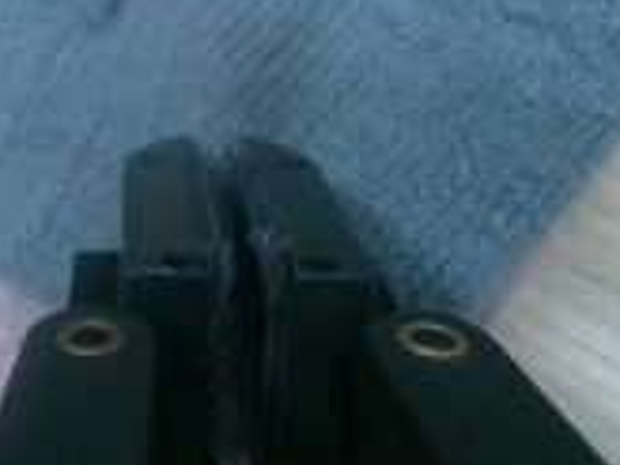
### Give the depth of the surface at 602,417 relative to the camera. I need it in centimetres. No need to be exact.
Estimated at 15 cm.

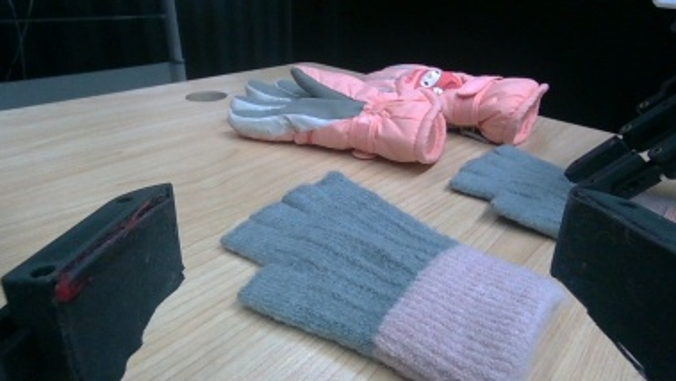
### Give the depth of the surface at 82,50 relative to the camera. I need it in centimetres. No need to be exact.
Estimated at 105 cm.

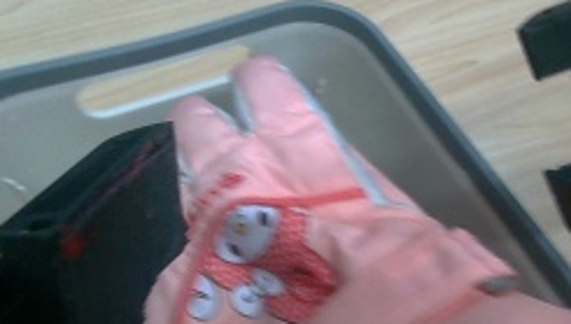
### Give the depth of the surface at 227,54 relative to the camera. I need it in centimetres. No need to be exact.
Estimated at 25 cm.

